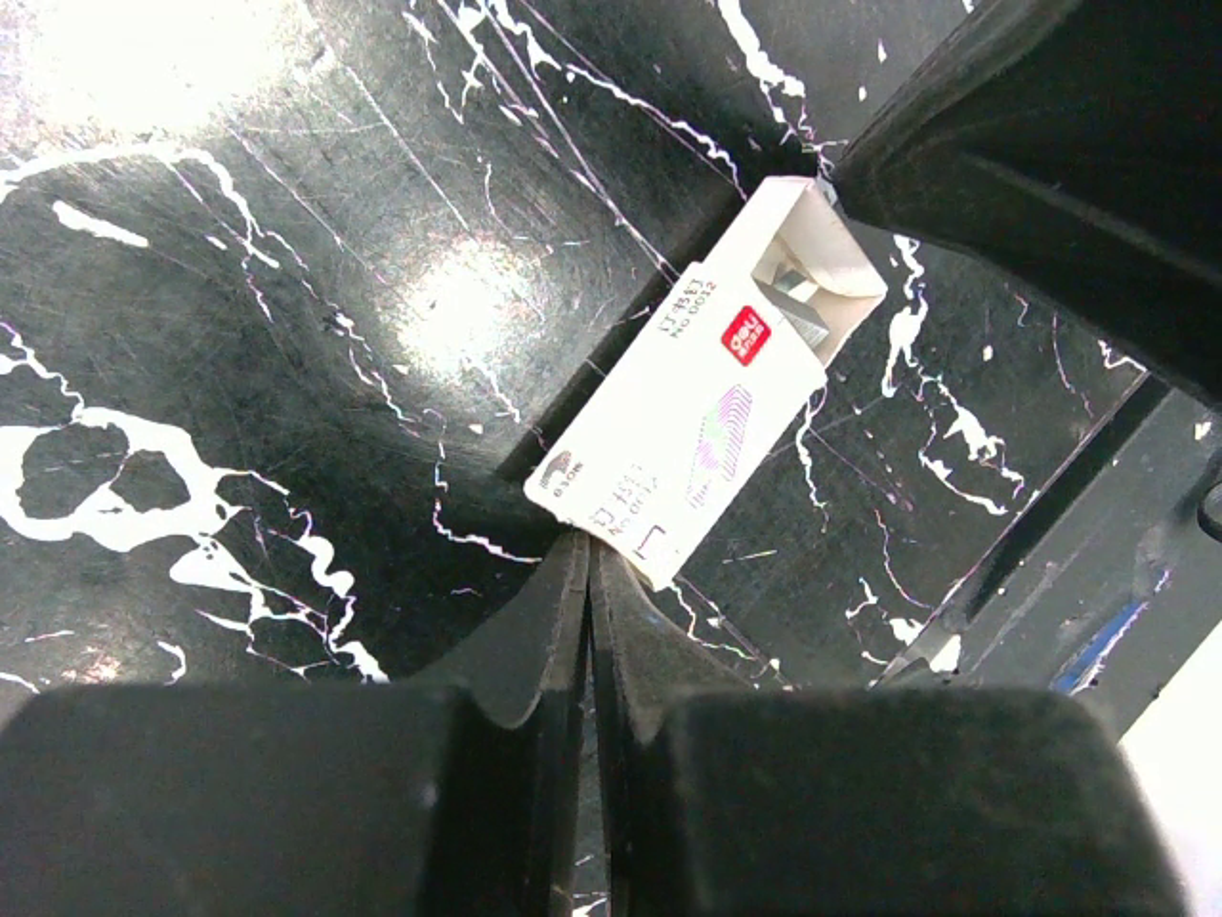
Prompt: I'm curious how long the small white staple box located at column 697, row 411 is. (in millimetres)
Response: 71 mm

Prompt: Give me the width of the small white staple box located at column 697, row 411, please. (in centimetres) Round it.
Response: 3 cm

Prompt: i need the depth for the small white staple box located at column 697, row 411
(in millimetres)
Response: 130 mm

